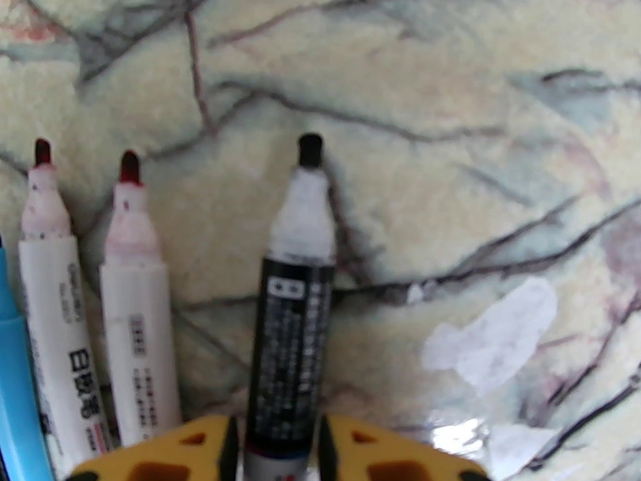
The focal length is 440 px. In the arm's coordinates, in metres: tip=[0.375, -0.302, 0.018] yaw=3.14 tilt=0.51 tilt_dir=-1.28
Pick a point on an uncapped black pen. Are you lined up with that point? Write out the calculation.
Uncapped black pen: at (291, 318)
Going straight down, the gripper lands at: (256, 416)
Error right in the image ≈ 0.008 m
Error up in the image ≈ 0.026 m
Image right, in the arm's axes = (cos(yaw), sin(yaw)) = (cos(3.14), sin(3.14)) = (-1.000, 0.002)
Image up, in the arm's axes = (-sin(yaw), cos(yaw)) = (-0.002, -1.000)
Move = error right · image right + error up · image up = 0.008 · (-1.000, 0.002) + 0.026 · (-0.002, -1.000) = (-0.008, -0.026) m
New position = tip + move = (0.375, -0.302) + (-0.008, -0.026) = (0.367, -0.328) m
Distance to move = √((-0.008)² + (-0.026)²) = 0.027 m
Lined up (within 0.02 m)? 0.027 ≥ 0.02, so no
